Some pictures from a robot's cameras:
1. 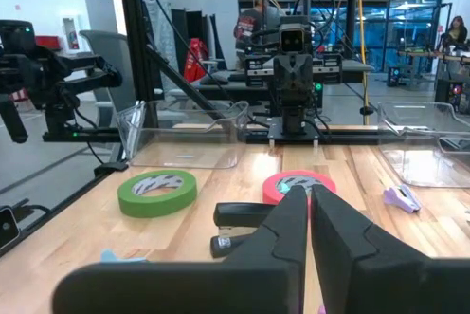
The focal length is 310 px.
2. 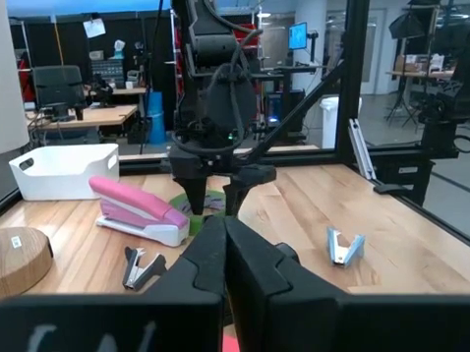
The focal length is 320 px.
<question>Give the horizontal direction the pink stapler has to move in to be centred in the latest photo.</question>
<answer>right</answer>
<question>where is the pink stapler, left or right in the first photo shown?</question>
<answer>right</answer>
